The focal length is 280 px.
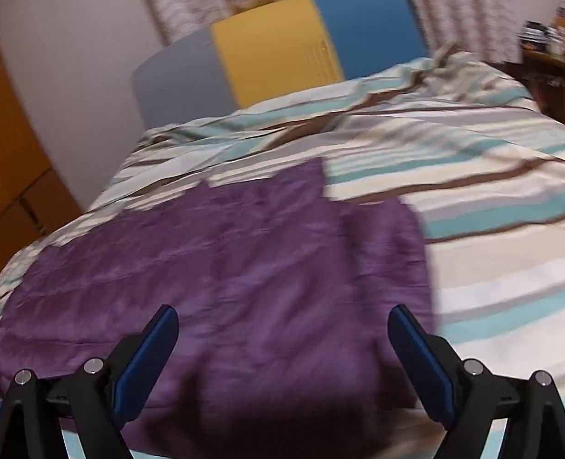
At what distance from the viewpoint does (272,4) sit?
2.690ft

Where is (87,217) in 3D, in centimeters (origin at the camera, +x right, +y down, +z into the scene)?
(-46.9, -3.0, 56.3)

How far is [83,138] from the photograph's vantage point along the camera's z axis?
4.221 feet

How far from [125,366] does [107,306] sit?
148 millimetres

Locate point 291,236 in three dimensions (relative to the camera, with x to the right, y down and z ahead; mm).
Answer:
(7, 5, 207)

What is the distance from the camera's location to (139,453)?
0.118m

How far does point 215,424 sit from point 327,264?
0.392 feet

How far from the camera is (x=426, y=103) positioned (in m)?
0.554

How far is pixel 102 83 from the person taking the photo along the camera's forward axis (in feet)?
3.626

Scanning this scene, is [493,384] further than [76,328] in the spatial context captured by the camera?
No

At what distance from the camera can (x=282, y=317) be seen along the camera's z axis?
0.516 ft

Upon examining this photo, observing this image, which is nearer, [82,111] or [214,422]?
[214,422]

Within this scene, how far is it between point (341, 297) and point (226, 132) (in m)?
0.850

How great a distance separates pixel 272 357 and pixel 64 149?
1861 millimetres

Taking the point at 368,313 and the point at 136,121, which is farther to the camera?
the point at 136,121

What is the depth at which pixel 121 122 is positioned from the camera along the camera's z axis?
1.254 m

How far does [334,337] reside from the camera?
0.141 meters
